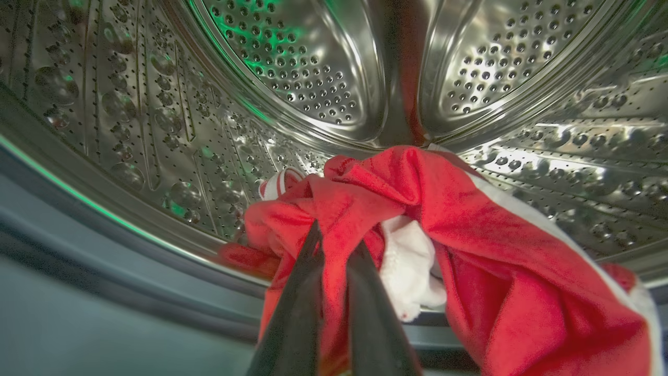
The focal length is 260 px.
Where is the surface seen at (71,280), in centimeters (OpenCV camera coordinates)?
(-11.2, 4.2, 10.2)

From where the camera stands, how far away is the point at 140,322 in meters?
0.114

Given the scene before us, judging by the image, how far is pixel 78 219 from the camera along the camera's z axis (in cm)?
11.4

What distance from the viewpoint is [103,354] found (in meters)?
0.098

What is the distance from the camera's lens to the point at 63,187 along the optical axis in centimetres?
11.5

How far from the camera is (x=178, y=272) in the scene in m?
0.136

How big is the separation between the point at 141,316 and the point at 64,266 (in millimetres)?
39

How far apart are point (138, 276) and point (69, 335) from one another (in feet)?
0.111

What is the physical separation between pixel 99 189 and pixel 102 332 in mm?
73

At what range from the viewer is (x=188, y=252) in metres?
0.144

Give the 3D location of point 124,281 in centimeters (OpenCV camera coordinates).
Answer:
(-10.1, 4.8, 11.8)

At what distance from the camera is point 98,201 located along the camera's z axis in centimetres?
12.7

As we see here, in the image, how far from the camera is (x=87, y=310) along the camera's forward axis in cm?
10.2

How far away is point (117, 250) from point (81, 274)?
0.018 m

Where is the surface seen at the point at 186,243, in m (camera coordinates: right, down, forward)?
(-0.086, 0.036, 0.148)

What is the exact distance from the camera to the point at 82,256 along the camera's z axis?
11.0cm
